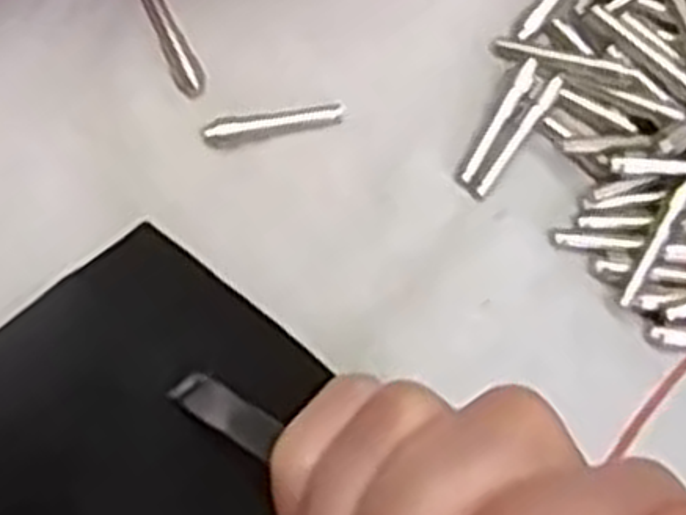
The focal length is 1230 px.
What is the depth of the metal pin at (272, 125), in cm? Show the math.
Endpoints: (201, 135), (344, 117)
True size ≈ 3.0 cm
Apparent size = √((344 - 201)² + (135 - 117)²) = 144 px
Depth = focal length × true size / apparent size = 1230 × 3.0 / 144 = 25.6 cm
